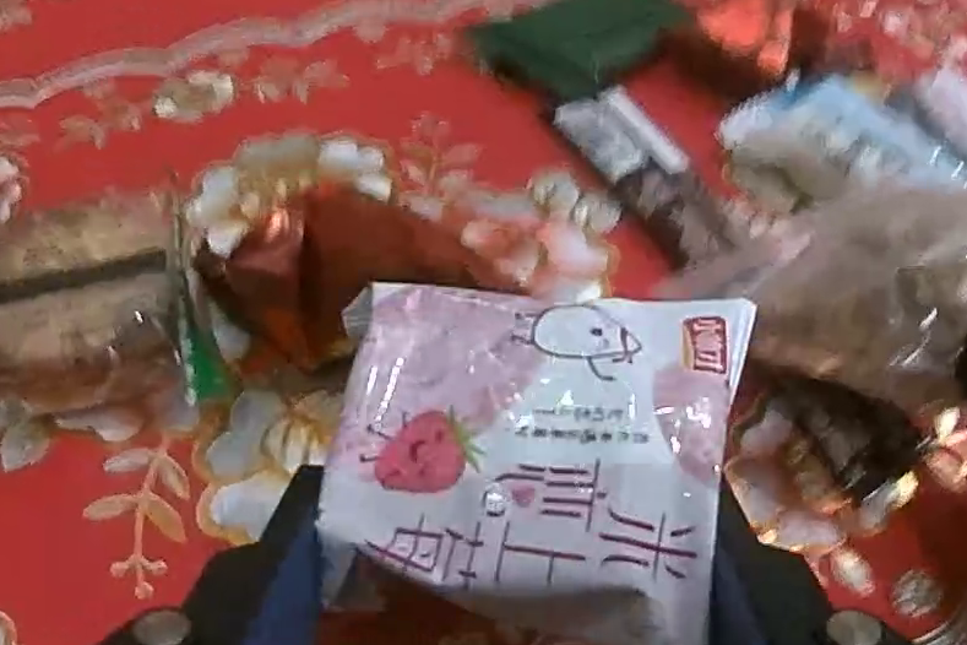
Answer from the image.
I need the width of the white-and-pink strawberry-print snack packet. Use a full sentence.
Measured across, the white-and-pink strawberry-print snack packet comes to 0.056 meters.

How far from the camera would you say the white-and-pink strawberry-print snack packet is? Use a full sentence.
Measured from the camera, the white-and-pink strawberry-print snack packet is 0.103 meters away.

